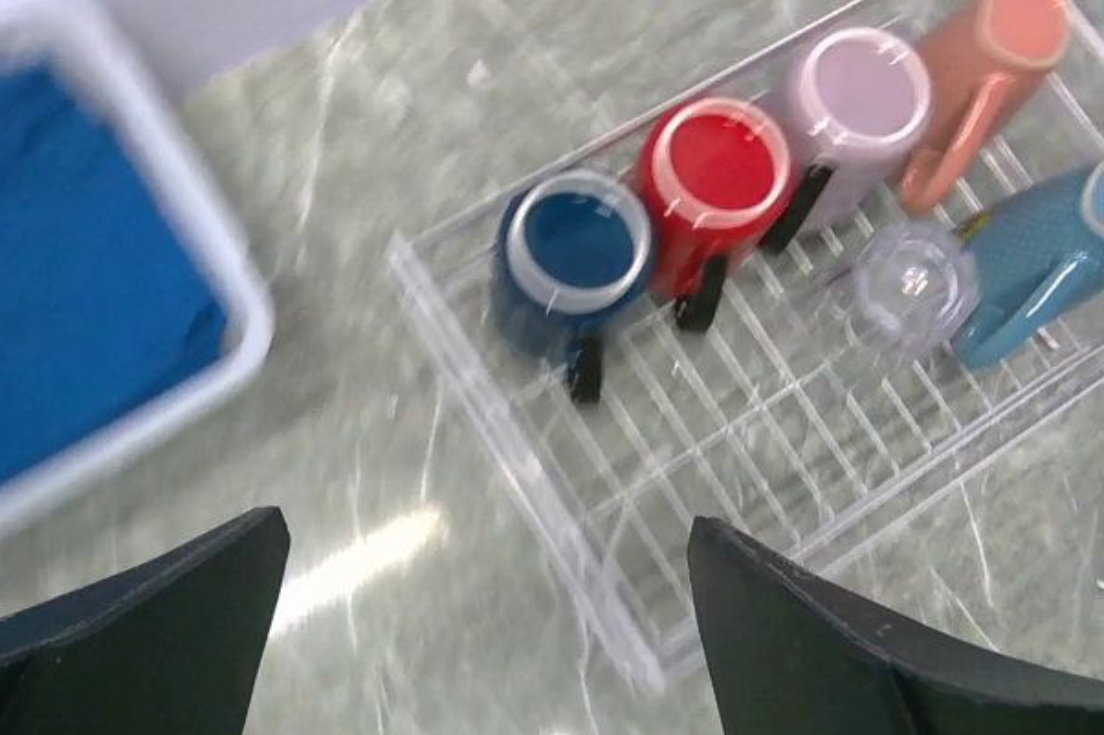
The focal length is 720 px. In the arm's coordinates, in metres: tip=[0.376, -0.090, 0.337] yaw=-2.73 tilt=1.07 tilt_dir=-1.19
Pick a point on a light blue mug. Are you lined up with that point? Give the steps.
Light blue mug: pixel (1049, 257)
Spot straight below the gripper: (484, 567)
Offset right in the picture ~ 0.305 m
Offset up in the picture ~ 0.166 m
Picture right, in the arm's axes = (cos(yaw), sin(yaw)) = (cos(-2.73), sin(-2.73)) = (-0.916, -0.400)
Picture up, in the arm's axes = (-sin(yaw), cos(yaw)) = (0.400, -0.916)
Move = offset right * picture right + offset up * picture up = 0.305 * (-0.916, -0.400) + 0.166 * (0.400, -0.916) = (-0.213, -0.274) m
Goal = tip + move = (0.376, -0.090) + (-0.213, -0.274) = (0.163, -0.364) m
Distance to move = sqrt((-0.213)**2 + (-0.274)**2) = 0.347 m
Lined up (within 0.02 m)? 0.347 >= 0.02, so no
